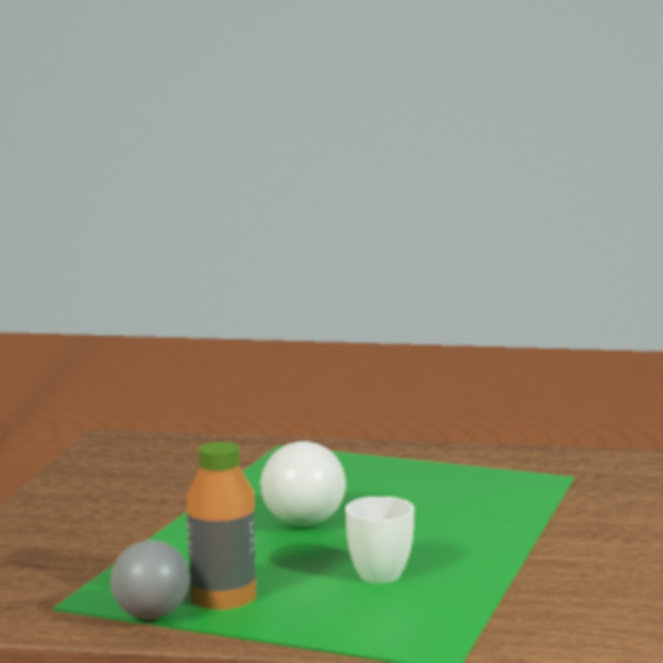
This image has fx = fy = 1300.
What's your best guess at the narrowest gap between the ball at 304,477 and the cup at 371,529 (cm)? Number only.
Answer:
6.7
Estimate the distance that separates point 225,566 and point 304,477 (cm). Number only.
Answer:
15.3
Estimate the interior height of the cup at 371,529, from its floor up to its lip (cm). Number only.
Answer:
5.0
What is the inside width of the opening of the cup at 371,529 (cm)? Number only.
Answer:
5.1
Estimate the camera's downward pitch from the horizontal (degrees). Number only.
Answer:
13
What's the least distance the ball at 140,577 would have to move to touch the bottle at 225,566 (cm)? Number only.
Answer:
0.6
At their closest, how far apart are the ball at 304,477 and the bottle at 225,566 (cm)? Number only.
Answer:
9.8
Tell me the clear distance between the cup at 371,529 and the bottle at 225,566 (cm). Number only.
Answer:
7.4
